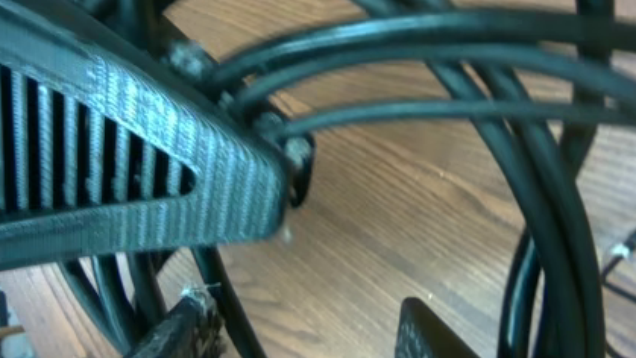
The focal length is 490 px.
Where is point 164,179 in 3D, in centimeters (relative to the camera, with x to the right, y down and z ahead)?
(-2.7, 0.0, 8.7)

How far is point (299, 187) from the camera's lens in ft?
0.292

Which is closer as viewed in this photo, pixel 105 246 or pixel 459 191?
pixel 105 246

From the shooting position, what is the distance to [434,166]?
374 millimetres

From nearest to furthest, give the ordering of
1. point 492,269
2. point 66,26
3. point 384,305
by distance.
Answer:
point 66,26
point 492,269
point 384,305

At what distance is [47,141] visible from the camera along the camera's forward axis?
0.280 ft

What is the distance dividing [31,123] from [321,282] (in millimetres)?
345

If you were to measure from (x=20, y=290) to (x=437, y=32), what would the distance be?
75.6 centimetres

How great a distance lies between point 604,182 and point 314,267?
22.4cm

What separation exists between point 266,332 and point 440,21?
400 mm

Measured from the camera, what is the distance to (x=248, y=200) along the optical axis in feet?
0.271

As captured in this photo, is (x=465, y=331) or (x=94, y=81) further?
(x=465, y=331)

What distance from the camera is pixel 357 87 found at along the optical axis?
426mm

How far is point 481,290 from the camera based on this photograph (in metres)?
0.341

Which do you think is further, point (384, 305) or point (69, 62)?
point (384, 305)

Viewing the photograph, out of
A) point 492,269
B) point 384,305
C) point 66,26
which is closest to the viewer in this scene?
point 66,26

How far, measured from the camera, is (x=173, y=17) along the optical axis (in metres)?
0.598

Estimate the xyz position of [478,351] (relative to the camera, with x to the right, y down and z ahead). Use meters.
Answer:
(0.106, 0.113, 0.336)

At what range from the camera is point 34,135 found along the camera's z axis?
0.085 metres

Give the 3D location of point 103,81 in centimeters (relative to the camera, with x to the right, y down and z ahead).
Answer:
(-3.4, -1.6, 7.7)

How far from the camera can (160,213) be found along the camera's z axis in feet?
0.280

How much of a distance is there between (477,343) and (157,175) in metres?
0.306

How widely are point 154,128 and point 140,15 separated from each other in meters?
0.022
